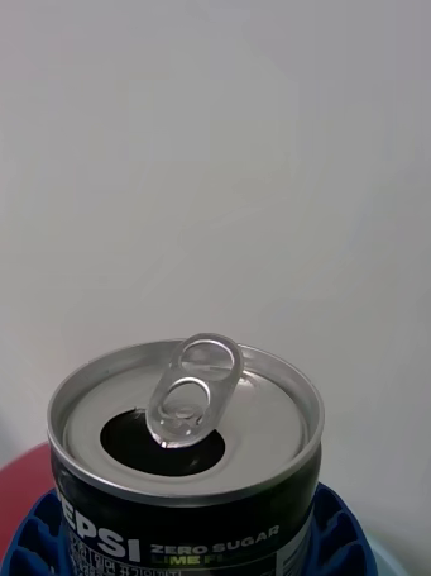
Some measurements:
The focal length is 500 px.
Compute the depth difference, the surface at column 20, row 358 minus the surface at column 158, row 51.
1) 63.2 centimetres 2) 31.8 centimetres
2) 31.8 centimetres
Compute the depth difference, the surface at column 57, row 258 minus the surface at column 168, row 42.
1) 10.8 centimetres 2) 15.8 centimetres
2) 15.8 centimetres
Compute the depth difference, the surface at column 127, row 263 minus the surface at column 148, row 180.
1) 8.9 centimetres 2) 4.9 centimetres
2) 4.9 centimetres
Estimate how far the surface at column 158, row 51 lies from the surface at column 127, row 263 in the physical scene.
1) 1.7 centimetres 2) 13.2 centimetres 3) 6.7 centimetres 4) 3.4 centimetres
2) 13.2 centimetres
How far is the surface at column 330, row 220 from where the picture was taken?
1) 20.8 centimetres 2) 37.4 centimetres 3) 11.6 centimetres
1) 20.8 centimetres
